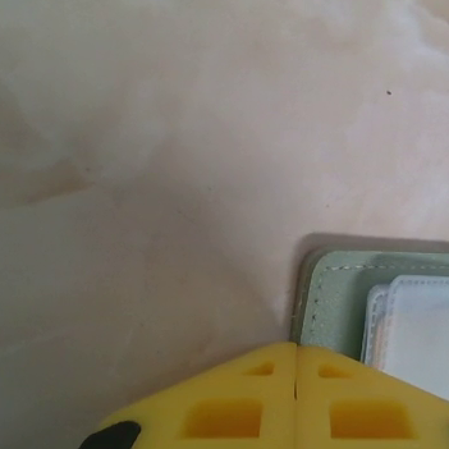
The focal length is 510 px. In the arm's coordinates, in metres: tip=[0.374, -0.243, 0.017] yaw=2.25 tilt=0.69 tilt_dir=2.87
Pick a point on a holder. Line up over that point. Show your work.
Holder: at (339, 283)
Spot straight below the gripper: (289, 366)
Gap right in the picture: about 0.010 m
Gap up in the picture: about 0.015 m
Picture right, in the arm's axes = (cos(yaw), sin(yaw)) = (cos(2.25), sin(2.25)) = (-0.628, 0.778)
Picture up, in the arm's axes = (-sin(yaw), cos(yaw)) = (-0.778, -0.628)
Move = gap right * picture right + gap up * picture up = 0.010 * (-0.628, 0.778) + 0.015 * (-0.778, -0.628) = (-0.018, -0.002) m
New position = tip + move = (0.374, -0.243) + (-0.018, -0.002) = (0.356, -0.245) m
Length of the move = sqrt((-0.018)^2 + (-0.002)^2) = 0.018 m
Lined up to begin with (within 0.02 m)? 0.018 < 0.02, so yes
